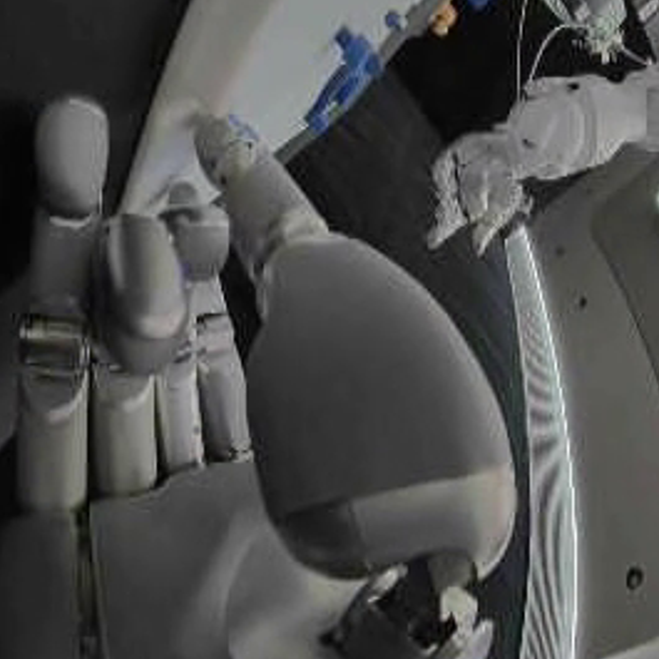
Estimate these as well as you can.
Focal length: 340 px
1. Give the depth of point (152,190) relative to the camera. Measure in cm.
Somewhere near 11.0 centimetres.
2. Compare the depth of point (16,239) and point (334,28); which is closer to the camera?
Point (16,239) is closer to the camera.
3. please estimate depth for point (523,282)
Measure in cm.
Depth: 261.3 centimetres.
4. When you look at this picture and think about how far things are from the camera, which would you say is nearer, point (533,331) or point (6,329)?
Looks like point (6,329).
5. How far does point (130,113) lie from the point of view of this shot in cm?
7.1 centimetres.
